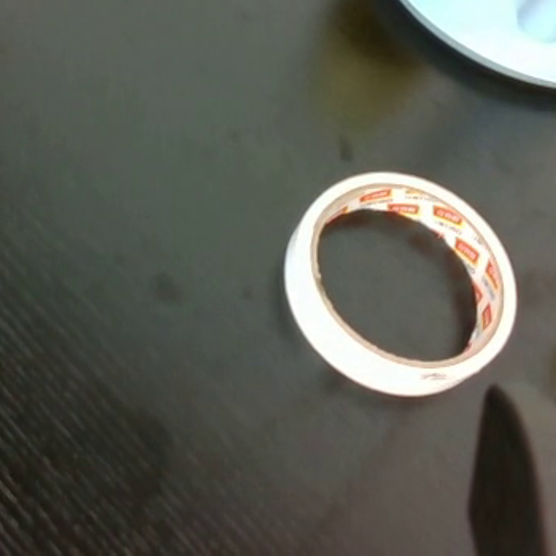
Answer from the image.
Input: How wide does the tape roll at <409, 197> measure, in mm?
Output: About 87 mm.
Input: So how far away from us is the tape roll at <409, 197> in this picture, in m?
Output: About 0.399 m.
